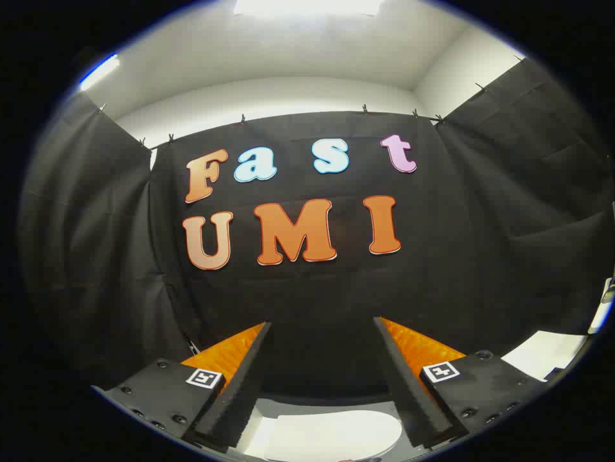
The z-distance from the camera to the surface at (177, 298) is 39.1 in.
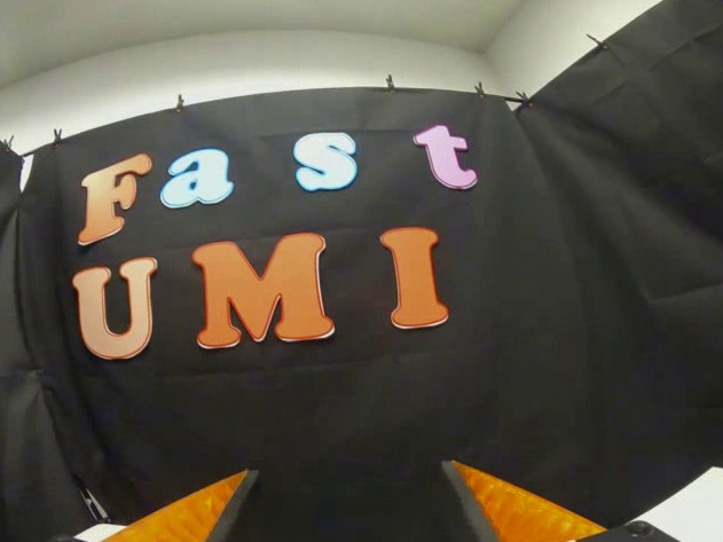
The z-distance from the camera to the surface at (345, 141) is 49.4 in.
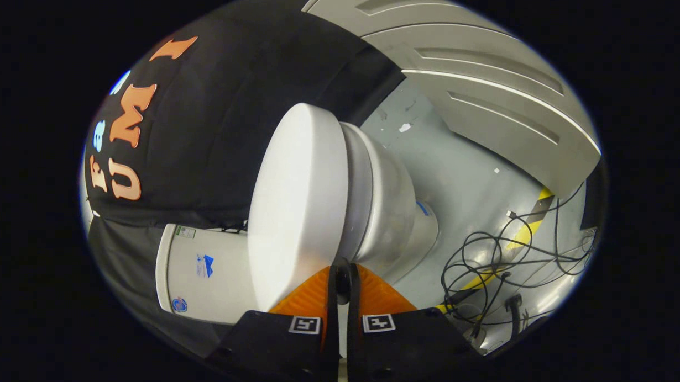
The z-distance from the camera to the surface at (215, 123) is 20.7 in.
